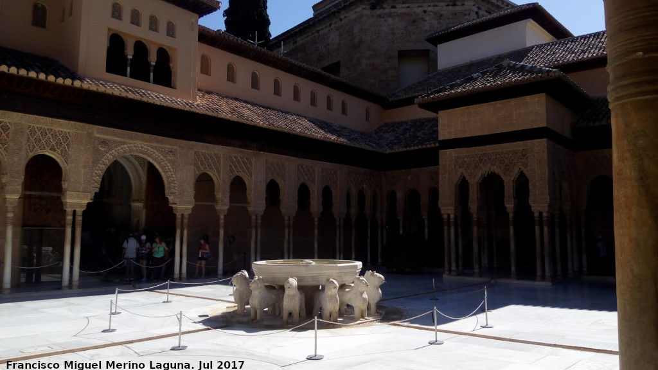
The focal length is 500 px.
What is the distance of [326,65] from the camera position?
3100cm

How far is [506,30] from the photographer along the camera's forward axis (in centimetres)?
2255

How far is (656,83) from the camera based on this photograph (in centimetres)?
235

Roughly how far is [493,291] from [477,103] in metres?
6.03

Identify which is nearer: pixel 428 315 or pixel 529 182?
pixel 428 315

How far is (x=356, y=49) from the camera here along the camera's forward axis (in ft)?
94.8

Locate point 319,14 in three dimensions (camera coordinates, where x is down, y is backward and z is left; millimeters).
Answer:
(-10777, -31438, 629)

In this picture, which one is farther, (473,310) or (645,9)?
(473,310)

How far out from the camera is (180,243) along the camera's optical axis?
15305mm

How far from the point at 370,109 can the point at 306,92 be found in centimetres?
444

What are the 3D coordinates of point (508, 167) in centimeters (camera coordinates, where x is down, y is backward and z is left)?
(-53, -1488, -537)

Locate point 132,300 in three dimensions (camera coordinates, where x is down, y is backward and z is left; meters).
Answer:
(2.45, -10.49, 4.15)

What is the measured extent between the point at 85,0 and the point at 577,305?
13762 mm

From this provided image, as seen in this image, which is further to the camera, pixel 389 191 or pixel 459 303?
pixel 389 191

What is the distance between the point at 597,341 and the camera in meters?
6.62

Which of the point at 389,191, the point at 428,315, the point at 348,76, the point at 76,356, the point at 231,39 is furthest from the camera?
the point at 348,76

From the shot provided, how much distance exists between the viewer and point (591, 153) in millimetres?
16188

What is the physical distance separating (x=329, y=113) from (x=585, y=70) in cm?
1007

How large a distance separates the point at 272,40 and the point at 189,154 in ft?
72.6

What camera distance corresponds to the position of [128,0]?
13.9 metres

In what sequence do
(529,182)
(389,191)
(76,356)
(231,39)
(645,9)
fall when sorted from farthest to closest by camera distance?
1. (389,191)
2. (231,39)
3. (529,182)
4. (76,356)
5. (645,9)

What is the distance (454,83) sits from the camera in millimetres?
16219

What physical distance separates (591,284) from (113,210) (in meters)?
15.1
